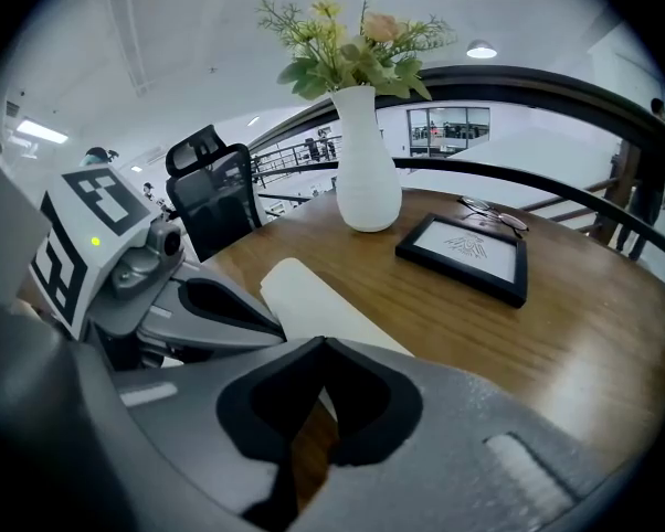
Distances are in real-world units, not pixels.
distance between pixel x=326, y=266 and pixel x=212, y=129: 0.899 metres
pixel x=348, y=117 camera distance: 0.166 metres
camera depth of pixel x=227, y=331: 0.096 metres
pixel x=230, y=331 distance to camera: 0.098 metres
farther from viewpoint pixel x=326, y=266 vs pixel x=443, y=295: pixel x=326, y=266
closest between pixel x=212, y=129 and pixel x=377, y=289: pixel x=377, y=289
